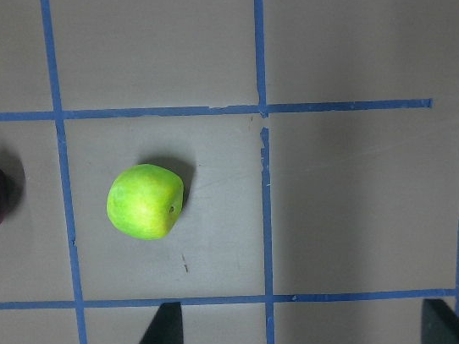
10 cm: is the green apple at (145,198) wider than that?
no
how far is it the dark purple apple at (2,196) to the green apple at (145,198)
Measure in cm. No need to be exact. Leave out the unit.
18
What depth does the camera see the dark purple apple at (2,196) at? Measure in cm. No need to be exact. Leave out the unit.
45
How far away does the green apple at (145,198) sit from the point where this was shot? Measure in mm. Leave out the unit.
402
